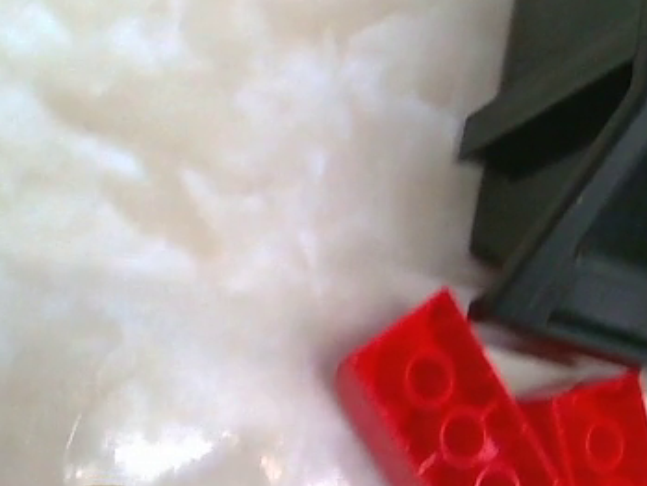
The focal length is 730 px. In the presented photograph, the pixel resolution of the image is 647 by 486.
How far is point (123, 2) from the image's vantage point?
7.19 inches

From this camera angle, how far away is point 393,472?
0.561 ft

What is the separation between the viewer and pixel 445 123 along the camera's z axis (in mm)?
210

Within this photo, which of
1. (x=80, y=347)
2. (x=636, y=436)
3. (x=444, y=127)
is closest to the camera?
(x=80, y=347)

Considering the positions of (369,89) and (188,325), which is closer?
(188,325)

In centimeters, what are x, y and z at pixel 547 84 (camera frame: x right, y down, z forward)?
(5.3, -3.8, 17.0)

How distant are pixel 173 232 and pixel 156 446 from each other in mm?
48

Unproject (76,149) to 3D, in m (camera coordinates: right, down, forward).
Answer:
(-0.055, -0.021, 0.171)

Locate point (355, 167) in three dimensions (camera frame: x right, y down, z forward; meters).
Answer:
(0.009, -0.020, 0.196)

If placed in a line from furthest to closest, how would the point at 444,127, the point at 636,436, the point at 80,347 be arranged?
1. the point at 444,127
2. the point at 636,436
3. the point at 80,347

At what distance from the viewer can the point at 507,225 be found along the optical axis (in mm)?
185

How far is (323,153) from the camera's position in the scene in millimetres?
194

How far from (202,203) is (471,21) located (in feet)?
0.34

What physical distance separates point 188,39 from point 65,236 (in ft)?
0.19

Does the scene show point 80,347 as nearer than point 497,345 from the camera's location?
Yes

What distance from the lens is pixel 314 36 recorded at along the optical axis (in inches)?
7.88

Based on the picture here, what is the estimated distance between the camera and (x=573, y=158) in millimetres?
161

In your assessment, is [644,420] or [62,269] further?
[644,420]

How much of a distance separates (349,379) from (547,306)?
1.91 inches

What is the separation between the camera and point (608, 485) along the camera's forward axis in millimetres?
181

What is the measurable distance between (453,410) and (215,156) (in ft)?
0.28

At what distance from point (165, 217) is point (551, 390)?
11.1 centimetres

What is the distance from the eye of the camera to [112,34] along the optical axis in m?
0.18
